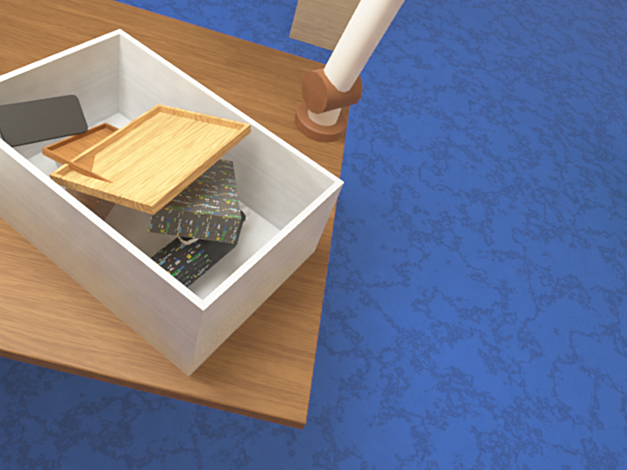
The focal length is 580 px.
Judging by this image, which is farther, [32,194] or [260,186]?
[260,186]

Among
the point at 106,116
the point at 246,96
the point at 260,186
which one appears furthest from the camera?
the point at 246,96

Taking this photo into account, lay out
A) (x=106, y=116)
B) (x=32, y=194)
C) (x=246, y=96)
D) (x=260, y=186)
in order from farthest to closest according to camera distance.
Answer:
1. (x=246, y=96)
2. (x=106, y=116)
3. (x=260, y=186)
4. (x=32, y=194)

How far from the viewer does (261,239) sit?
4.081 feet

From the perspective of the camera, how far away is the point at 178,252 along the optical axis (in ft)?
3.467

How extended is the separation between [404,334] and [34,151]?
1445 mm

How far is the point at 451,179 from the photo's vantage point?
2833 millimetres

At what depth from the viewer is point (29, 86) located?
109.9 centimetres

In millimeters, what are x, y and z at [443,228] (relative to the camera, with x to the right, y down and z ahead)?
(581, -30, 2593)

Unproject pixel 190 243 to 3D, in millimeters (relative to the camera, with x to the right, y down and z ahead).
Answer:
(-230, 16, 1073)

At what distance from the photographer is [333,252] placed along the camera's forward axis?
2.334 m

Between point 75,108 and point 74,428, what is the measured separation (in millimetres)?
1006

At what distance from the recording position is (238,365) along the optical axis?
104.7 centimetres

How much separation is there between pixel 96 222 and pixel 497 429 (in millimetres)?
1642

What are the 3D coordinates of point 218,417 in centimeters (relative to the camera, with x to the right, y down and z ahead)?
(-29.3, 56.6, 178.1)

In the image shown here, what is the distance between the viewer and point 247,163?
1.213 meters

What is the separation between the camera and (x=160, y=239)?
117.4 cm

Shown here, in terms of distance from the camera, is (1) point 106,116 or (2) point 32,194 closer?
(2) point 32,194

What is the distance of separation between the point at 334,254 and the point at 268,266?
1.327 meters

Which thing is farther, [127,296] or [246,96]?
[246,96]

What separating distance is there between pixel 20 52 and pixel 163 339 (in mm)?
916

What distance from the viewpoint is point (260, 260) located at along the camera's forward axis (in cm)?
94.6

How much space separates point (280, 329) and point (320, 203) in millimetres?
261
